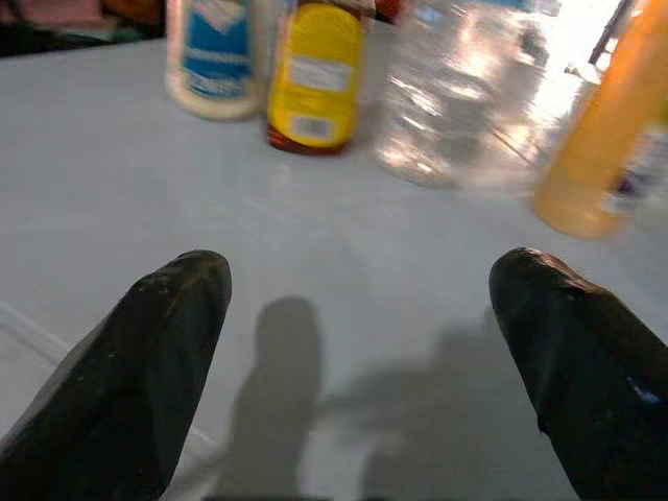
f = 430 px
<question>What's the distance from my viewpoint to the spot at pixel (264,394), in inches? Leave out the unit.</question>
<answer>5.0</answer>
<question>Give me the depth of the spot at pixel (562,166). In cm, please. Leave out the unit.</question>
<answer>23.8</answer>
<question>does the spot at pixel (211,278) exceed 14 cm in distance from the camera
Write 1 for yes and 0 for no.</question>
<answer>0</answer>
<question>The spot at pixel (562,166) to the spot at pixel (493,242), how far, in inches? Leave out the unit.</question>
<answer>2.6</answer>
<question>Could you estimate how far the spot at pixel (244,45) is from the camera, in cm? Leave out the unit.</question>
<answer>25.9</answer>
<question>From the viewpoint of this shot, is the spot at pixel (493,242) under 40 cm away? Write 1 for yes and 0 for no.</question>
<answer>1</answer>
